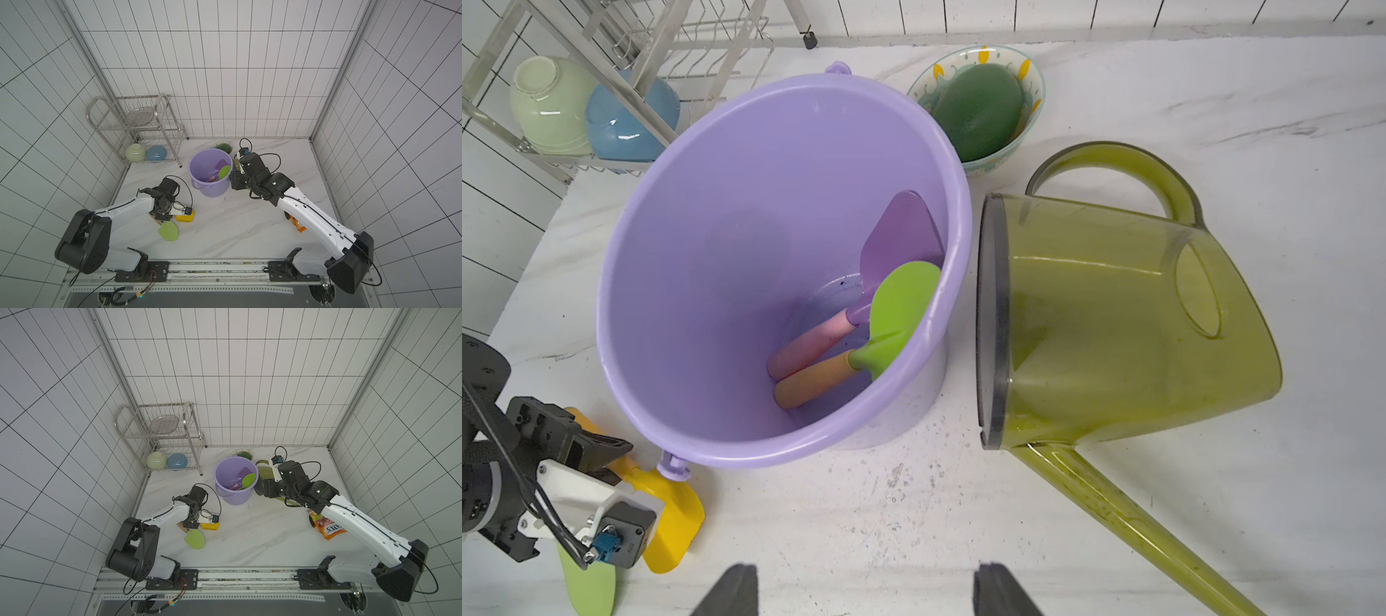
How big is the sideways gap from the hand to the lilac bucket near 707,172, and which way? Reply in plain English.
Should be 4.2 in to the left.

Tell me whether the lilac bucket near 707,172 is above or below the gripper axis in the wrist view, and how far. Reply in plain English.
The lilac bucket near 707,172 is 2.5 in up.

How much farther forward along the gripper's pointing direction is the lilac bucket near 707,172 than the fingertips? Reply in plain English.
The lilac bucket near 707,172 is 9.0 in ahead.

